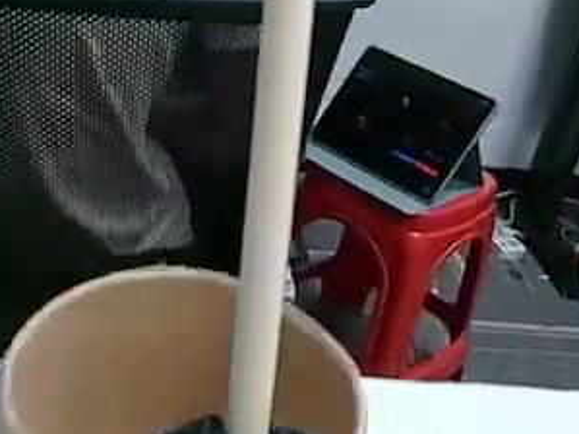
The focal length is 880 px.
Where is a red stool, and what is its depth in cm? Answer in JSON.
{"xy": [390, 252], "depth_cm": 130.6}
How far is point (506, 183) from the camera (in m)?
2.183
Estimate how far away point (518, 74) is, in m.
2.082
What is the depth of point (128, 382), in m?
0.222
